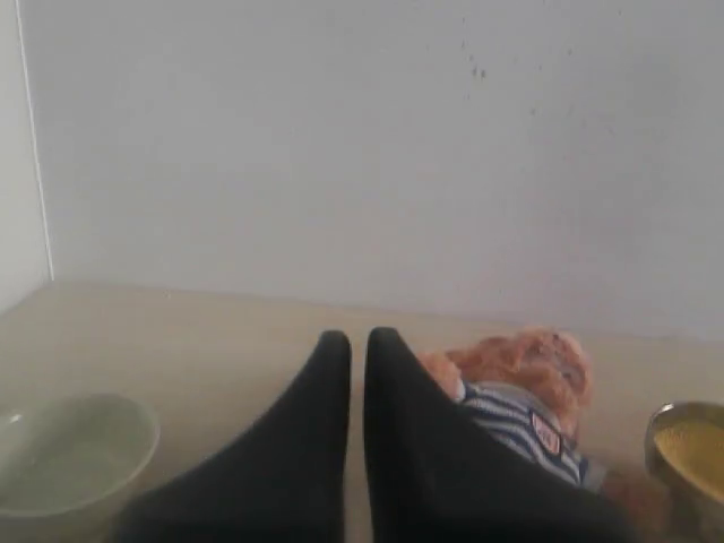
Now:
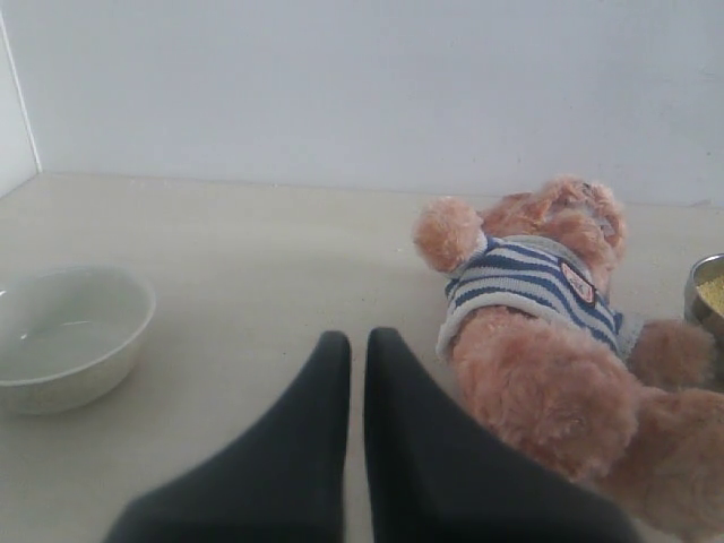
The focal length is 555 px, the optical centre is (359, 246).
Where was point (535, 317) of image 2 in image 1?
hidden
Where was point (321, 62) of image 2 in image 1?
[322, 198]
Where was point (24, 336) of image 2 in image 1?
[33, 462]
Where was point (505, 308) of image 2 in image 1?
hidden
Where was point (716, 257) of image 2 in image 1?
[671, 407]
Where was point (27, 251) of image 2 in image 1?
[36, 367]
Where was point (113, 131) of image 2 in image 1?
[125, 248]
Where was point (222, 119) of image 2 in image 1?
[228, 241]
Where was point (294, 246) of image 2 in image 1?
[288, 368]
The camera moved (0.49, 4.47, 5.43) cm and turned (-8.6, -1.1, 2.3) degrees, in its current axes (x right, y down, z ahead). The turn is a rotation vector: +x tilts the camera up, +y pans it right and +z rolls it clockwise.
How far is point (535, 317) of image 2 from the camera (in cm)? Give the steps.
Match in image 1: hidden, so can't triangulate
Estimated depth ≈ 31.6 cm
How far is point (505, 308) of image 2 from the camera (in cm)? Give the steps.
Match in image 1: hidden, so can't triangulate
Estimated depth ≈ 32.3 cm
